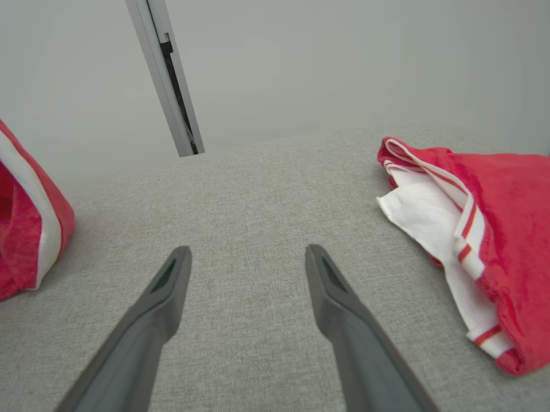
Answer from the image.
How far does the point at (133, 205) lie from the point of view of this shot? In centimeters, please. roughly 28.1 centimeters
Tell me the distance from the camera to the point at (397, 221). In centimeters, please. roughly 22.3 centimeters
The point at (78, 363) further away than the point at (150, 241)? no
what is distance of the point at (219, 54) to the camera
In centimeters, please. roughly 58.5 centimeters
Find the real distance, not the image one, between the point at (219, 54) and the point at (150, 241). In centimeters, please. roughly 49.2 centimeters
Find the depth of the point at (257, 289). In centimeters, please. roughly 18.2 centimeters
